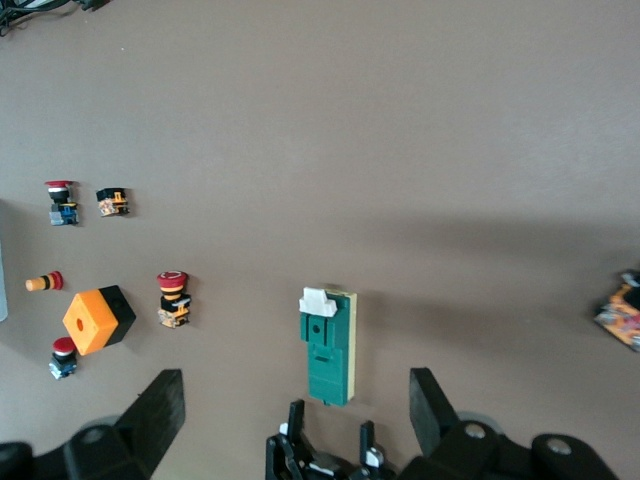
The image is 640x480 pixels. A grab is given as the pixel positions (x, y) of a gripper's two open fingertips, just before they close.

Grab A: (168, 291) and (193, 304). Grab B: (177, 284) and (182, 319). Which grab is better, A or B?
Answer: A

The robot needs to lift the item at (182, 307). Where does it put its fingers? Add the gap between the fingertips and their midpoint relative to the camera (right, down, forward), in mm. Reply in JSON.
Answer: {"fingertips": [[182, 268], [184, 329]], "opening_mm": 90, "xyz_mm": [-199, 82, 551]}

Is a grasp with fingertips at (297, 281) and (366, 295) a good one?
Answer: No

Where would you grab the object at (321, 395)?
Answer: [[303, 361], [364, 335]]

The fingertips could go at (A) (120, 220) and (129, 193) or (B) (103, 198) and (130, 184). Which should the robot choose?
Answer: B

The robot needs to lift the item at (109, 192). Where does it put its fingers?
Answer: [[114, 179], [124, 224]]

